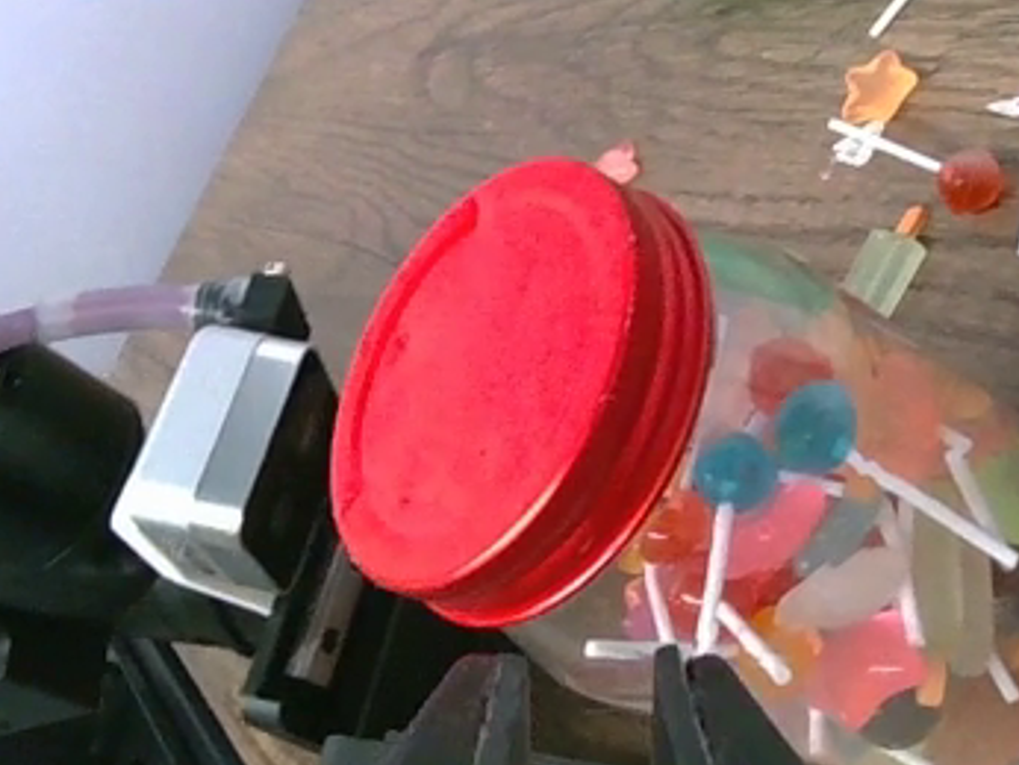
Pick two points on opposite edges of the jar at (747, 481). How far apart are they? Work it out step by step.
Physical size ≈ 6.4 cm
Opposite edges: (635, 706), (842, 293)
Size in pixels = sqrt((842 - 635)^2 + (706 - 293)^2) = 462 px
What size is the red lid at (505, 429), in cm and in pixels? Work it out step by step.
Physical size ≈ 5.6 cm
Opposite edges: (425, 600), (621, 187)
Size in pixels = sqrt((621 - 425)^2 + (600 - 187)^2) = 457 px
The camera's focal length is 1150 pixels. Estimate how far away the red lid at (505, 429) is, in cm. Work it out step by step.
Distance = focal length * physical size / size in pixels = 1150 * 5.6 / 457 = 14.1 cm
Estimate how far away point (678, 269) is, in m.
0.141
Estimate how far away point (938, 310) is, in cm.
26.3
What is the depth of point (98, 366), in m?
0.736
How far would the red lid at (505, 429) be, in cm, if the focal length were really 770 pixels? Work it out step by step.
Distance = focal length * physical size / size in pixels = 770 * 5.6 / 457 = 9.4 cm
